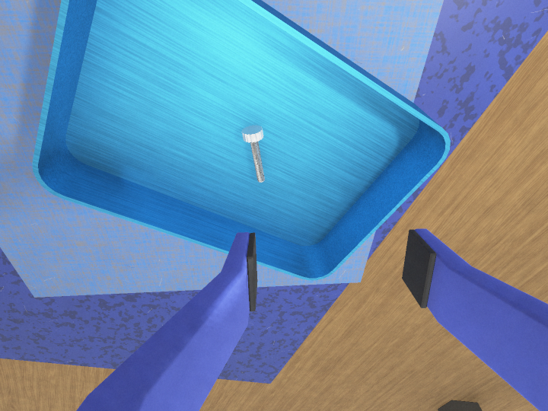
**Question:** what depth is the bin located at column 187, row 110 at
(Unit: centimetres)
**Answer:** 29

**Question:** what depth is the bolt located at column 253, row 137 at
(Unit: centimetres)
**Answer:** 29

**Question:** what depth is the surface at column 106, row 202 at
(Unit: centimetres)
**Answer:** 29

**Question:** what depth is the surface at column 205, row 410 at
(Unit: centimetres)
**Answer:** 229

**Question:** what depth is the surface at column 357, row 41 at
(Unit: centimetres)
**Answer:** 27

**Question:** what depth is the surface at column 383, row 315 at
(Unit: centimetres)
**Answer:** 173

